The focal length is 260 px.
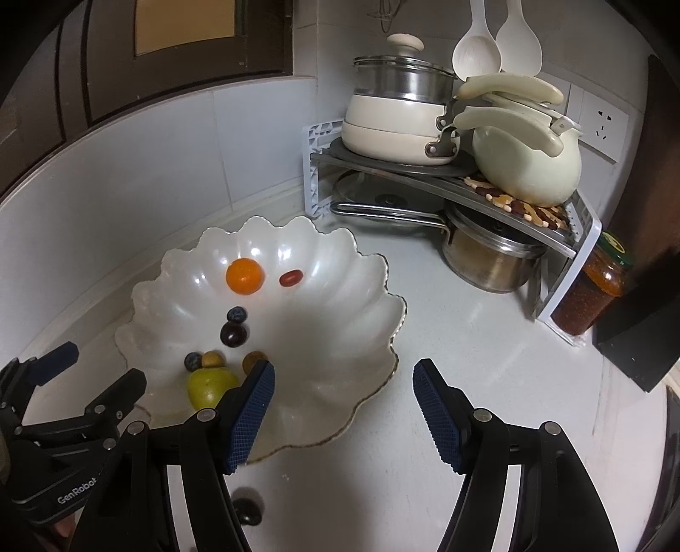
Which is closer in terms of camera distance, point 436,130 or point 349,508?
point 349,508

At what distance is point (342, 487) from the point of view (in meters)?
0.169

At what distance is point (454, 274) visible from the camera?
1.159ft

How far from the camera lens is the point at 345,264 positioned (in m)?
0.293

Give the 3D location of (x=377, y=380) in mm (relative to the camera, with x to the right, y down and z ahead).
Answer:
(24, 64, 179)

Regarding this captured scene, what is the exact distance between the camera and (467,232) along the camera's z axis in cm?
28.4

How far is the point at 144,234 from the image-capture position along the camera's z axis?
0.276m

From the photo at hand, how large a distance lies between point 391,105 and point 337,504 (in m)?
0.410

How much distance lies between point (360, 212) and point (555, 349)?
32.4 centimetres

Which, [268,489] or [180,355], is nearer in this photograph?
[268,489]

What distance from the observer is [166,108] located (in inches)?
8.04

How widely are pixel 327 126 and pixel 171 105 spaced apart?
8.97 inches

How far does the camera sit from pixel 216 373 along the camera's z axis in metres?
0.183

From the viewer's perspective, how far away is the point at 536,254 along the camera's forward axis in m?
0.260

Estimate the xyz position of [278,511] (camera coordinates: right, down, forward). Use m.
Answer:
(-0.053, 0.177, 0.150)

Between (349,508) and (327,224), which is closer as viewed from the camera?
(349,508)

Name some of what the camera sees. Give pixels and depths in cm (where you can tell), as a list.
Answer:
- scalloped bowl [340, 382]: 22.0 cm
- rack [565, 238]: 21.1 cm
- counter [459, 340]: 27.4 cm
- jar [595, 293]

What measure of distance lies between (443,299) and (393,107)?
24.9 centimetres
